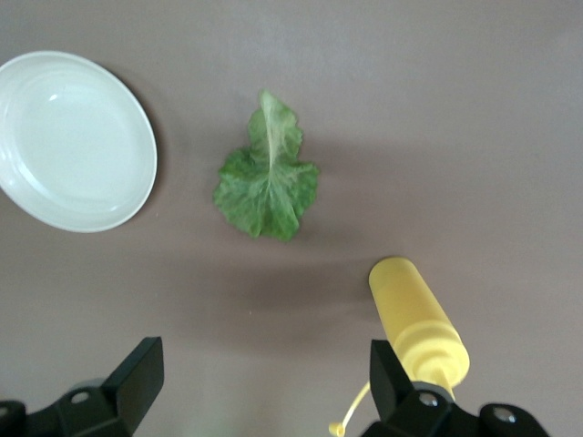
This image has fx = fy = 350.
Between the spot at x=371, y=271 and the spot at x=138, y=67, the one that comes first in depth is the spot at x=138, y=67.
Of the spot at x=43, y=15 and the spot at x=112, y=357, nearest the camera position is the spot at x=43, y=15.
The spot at x=264, y=23 is at a depth of 36.8 cm.
The image puts the spot at x=39, y=117 at a depth of 39.8 cm.
The distance between the lens and the spot at x=440, y=45 is 37.1 cm.
